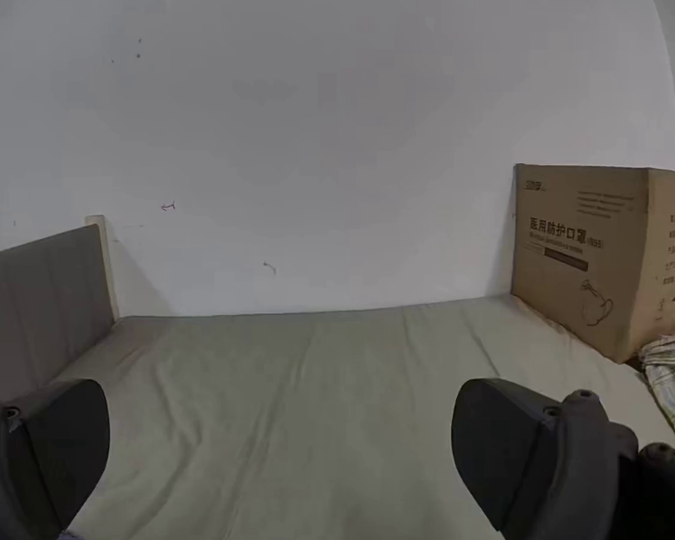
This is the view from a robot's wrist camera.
(1) Distance of pixel (292,475) from the lens?
Solution: 19.7 inches
(2) Distance between pixel (429,225) and pixel (264,129) please
Solution: 25.3 inches
(3) Which is at less depth: pixel (429,225) or pixel (264,129)?
Solution: Pixel (264,129)
(4) What depth would a depth sensor at the camera report for pixel (201,179)?
Solution: 40.2 inches
(5) Work out how far pixel (139,163) is from the camera's viewpoint.
Solution: 38.4 inches
(6) Camera-to-pixel (61,129) range?
Solution: 34.9 inches
(7) Straight-line distance, pixel (61,129) to pixel (201,179)?
Solution: 23.8 inches
